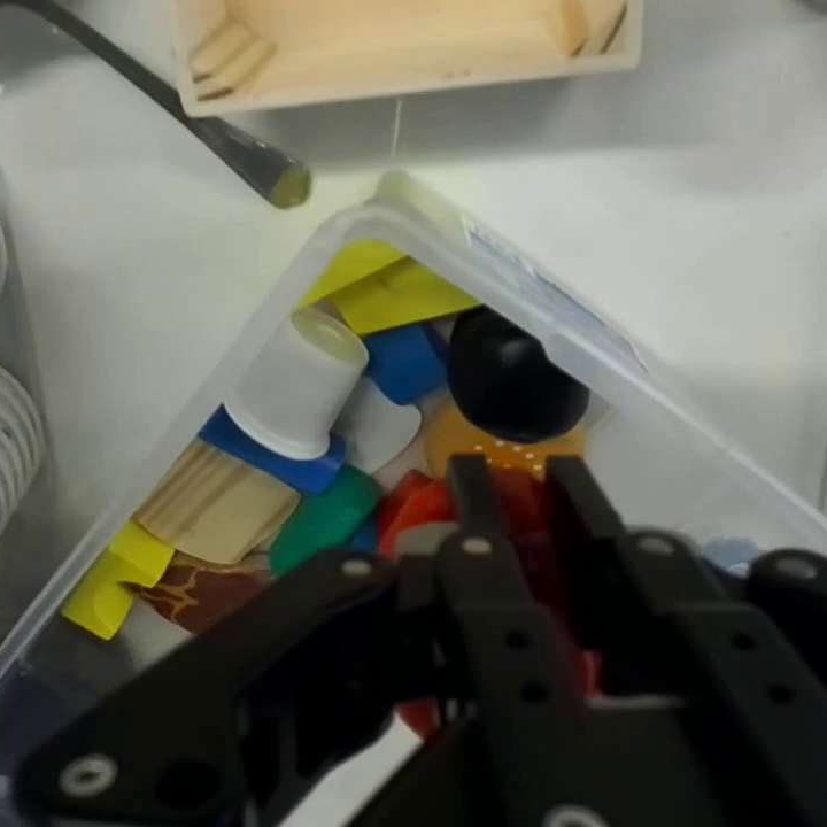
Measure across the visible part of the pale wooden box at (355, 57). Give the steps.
Physical size ≈ 15.4 cm
Edges: (177, 57), (638, 57)
Apparent size = 638 − 177 = 461 px
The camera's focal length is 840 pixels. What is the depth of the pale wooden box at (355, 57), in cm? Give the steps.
Depth = focal length × physical size / apparent size = 840 × 15.4 / 461 = 28.1 cm
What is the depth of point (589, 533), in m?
0.136
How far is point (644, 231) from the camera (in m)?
0.326
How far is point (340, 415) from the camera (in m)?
0.384
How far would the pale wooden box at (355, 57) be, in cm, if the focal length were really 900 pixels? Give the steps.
Depth = focal length × physical size / apparent size = 900 × 15.4 / 461 = 30.1 cm
